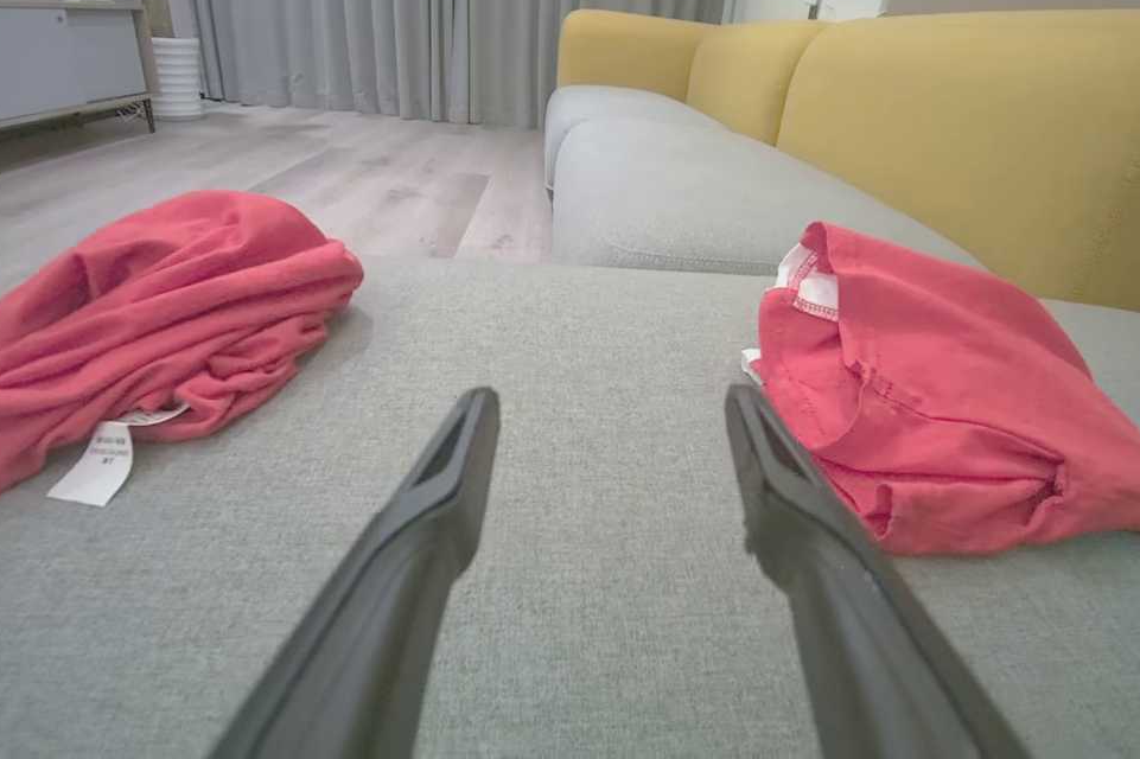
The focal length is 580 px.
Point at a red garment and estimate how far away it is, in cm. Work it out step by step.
Position in the image: (954, 419)
Endpoints: (804, 233), (1055, 540)
Size in pixels = √((1055 - 804)² + (540 - 233)²) = 397 px
Actual size ≈ 18.2 cm
Depth = focal length × actual size / size in pixels = 580 × 18.2 / 397 = 26.6 cm
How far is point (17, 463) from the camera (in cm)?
20.7
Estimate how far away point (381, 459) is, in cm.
24.1
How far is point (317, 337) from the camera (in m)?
0.301
